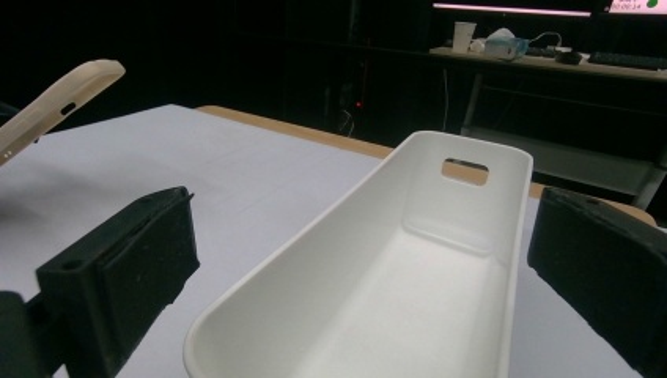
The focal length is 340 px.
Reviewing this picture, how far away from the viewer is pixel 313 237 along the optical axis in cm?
17.9

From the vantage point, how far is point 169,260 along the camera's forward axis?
7.8cm

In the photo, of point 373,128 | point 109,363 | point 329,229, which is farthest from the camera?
point 373,128

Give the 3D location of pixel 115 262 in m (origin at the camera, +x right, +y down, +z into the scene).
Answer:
(-0.038, 0.013, 0.060)

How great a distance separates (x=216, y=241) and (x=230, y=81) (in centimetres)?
144.5

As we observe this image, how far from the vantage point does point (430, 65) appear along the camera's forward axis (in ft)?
3.63

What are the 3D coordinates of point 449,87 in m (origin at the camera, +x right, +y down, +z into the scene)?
(0.580, -0.505, 1.699)

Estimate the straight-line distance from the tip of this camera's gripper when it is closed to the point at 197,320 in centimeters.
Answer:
7.0

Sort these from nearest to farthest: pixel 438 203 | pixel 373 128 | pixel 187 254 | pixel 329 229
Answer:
pixel 187 254 → pixel 329 229 → pixel 438 203 → pixel 373 128

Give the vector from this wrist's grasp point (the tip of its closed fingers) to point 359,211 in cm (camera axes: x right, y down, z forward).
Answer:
(0.9, 0.9, 11.6)

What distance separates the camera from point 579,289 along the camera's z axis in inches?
3.08

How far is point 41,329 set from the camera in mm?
53

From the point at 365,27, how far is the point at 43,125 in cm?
203.9

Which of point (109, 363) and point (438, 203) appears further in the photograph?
point (438, 203)

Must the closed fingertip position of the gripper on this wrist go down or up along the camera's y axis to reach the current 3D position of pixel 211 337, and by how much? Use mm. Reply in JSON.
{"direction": "down", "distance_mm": 49}

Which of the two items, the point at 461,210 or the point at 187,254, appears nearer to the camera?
the point at 187,254

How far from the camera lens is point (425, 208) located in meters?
0.34

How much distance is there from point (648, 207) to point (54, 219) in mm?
2314

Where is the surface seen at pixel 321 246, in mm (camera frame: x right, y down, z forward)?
(-6, 32, 190)

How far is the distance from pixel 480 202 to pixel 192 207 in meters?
0.29

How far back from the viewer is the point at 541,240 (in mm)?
89

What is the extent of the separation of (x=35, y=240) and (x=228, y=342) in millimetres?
273

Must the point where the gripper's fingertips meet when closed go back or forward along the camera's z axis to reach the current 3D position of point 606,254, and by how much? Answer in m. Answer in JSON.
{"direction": "back", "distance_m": 0.041}

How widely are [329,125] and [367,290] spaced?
5.979 ft

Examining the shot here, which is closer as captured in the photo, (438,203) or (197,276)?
(197,276)

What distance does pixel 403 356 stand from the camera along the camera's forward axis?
8.62 inches

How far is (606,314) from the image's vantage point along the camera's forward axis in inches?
2.84
